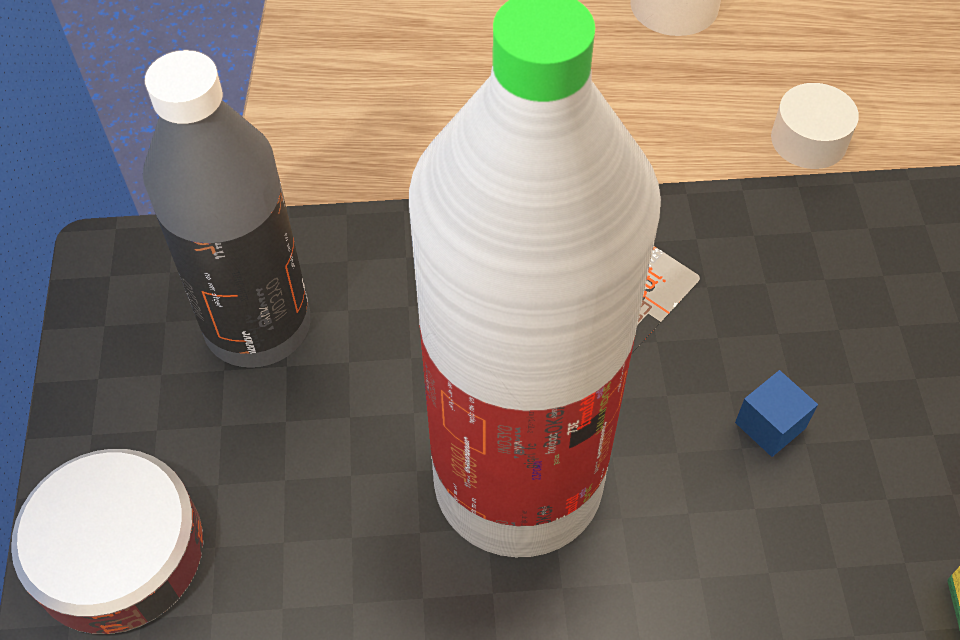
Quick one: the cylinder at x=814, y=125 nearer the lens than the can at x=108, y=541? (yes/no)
no
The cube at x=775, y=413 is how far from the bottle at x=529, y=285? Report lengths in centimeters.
25.7 centimeters
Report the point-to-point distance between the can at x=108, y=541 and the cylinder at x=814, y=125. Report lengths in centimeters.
46.1 centimeters
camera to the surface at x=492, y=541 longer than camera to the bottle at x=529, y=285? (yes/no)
yes
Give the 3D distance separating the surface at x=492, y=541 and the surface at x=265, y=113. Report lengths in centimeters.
32.8 centimeters
